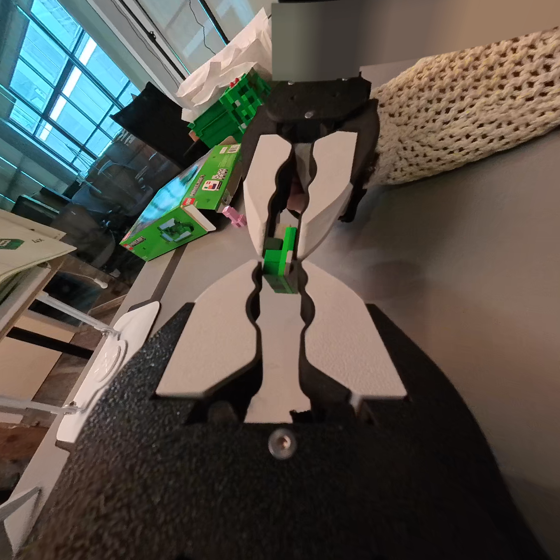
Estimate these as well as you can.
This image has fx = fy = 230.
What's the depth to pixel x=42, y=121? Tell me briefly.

Estimated at 4.16 meters.

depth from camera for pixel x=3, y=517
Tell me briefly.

Estimated at 0.29 meters.

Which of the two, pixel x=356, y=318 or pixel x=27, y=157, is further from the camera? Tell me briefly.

Pixel x=27, y=157, I'd say.

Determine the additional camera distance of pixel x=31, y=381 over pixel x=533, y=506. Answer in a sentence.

My estimate is 2.56 meters.

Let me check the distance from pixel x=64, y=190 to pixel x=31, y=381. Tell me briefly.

3.93 meters or so.

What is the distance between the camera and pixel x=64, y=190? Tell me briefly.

Depth: 4.75 meters.

